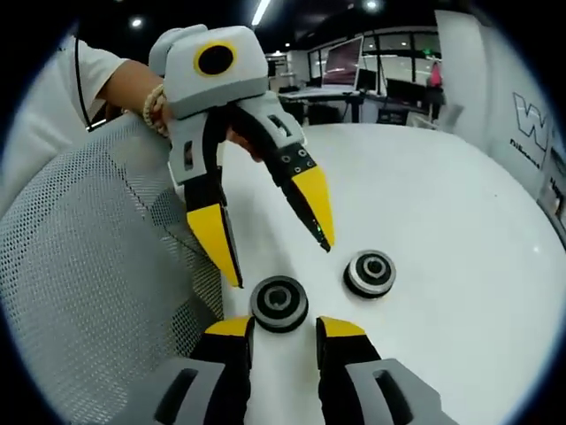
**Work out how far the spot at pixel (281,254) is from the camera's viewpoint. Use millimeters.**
181 mm.

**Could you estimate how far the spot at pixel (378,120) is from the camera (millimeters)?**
1641 mm.

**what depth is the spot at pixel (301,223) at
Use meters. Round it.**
0.21 m.

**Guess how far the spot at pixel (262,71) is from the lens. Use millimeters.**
99 mm.

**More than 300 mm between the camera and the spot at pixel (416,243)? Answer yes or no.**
No.

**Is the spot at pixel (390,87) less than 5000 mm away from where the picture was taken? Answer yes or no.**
Yes.

